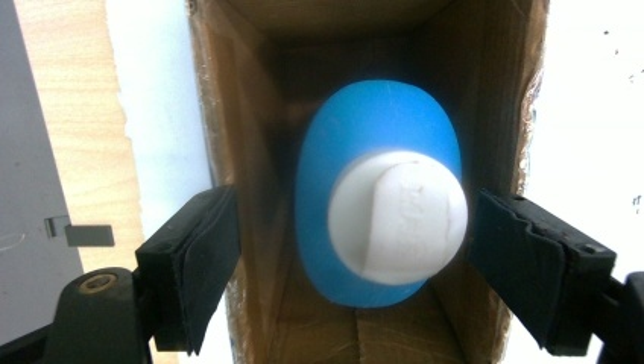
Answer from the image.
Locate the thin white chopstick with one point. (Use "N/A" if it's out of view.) N/A
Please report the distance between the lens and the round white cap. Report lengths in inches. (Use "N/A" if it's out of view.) approx. 2.7 in
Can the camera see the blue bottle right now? yes
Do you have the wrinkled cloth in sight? no
